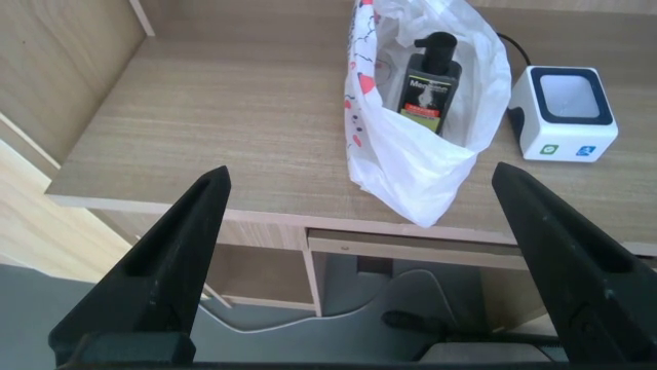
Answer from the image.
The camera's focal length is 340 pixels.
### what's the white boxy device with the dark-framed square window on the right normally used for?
it's normally used for scanning codes, like payment qr codes at a checkout.

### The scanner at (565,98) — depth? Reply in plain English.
Seen from the camera, the scanner at (565,98) lies at a depth of 16.4 inches.

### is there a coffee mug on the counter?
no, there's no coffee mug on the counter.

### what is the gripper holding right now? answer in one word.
nothing

